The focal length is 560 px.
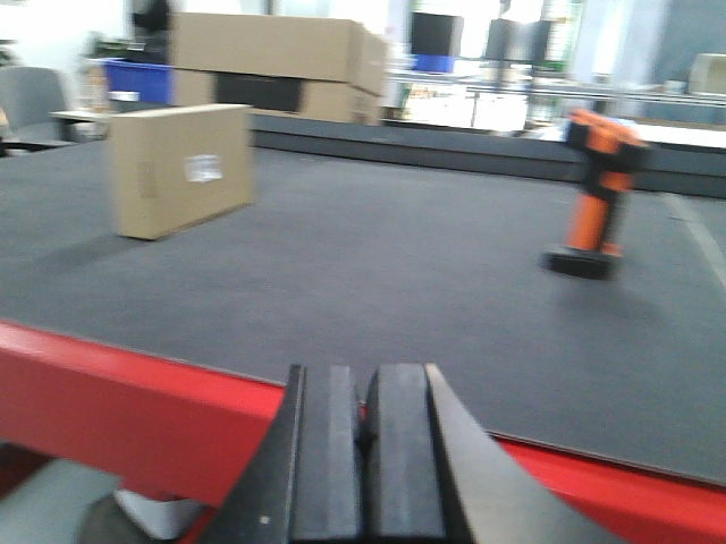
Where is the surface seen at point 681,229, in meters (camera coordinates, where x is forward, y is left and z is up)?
(0.947, -0.534, 0.045)

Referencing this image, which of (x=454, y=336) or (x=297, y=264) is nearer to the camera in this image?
(x=454, y=336)

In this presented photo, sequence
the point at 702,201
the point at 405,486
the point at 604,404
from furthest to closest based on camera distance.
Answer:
1. the point at 702,201
2. the point at 604,404
3. the point at 405,486

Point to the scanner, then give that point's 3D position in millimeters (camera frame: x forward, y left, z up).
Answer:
(596,192), at (647, -268, 74)

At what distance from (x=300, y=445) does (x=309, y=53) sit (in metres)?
1.868

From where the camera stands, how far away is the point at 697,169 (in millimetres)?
1330

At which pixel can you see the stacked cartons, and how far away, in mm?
(272, 64), 1845 mm

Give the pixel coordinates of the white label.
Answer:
(202, 170)

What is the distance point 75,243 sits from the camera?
674 mm

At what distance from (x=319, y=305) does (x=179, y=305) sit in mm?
133

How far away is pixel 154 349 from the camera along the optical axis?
456 millimetres

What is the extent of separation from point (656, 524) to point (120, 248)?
58.8 centimetres

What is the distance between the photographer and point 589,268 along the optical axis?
67.2 cm

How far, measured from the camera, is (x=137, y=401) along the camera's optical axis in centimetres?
41.4

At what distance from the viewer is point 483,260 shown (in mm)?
717

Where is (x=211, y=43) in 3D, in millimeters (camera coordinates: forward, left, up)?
(1900, 506, 718)

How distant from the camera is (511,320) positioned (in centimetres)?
55.2

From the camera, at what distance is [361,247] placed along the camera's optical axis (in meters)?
0.736

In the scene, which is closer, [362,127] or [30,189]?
[30,189]

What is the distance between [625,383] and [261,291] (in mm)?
345
